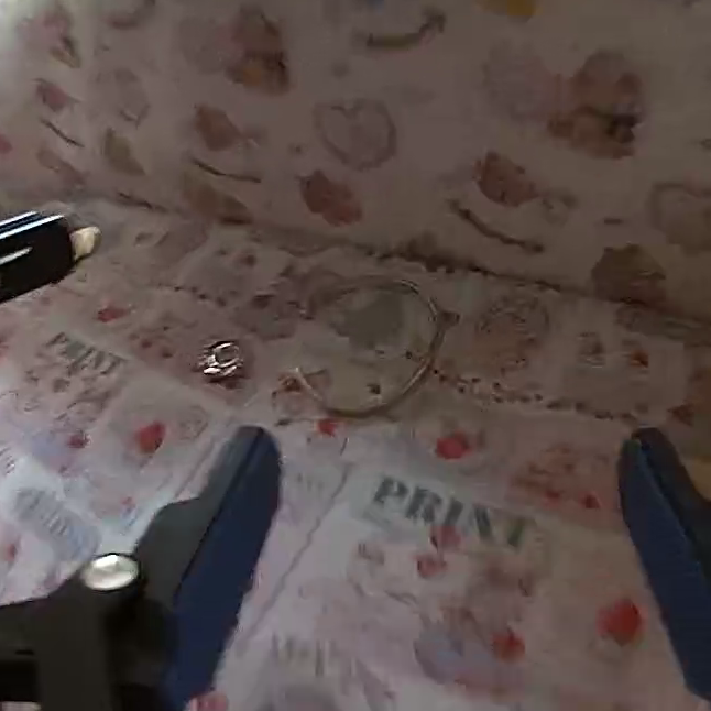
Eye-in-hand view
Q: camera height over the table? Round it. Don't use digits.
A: Nineteen centimetres.
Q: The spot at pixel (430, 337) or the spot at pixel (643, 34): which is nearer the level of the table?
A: The spot at pixel (430, 337).
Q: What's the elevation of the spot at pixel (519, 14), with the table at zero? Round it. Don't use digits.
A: Eleven centimetres.
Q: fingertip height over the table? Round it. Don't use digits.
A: Seven centimetres.
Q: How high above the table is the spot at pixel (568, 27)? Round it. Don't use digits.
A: Eleven centimetres.
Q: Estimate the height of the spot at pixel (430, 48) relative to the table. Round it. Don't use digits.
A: Ten centimetres.
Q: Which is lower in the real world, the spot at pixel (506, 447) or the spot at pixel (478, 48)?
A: The spot at pixel (506, 447).
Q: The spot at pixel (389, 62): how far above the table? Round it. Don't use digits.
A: Nine centimetres.
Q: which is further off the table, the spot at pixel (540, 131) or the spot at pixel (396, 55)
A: The spot at pixel (396, 55).
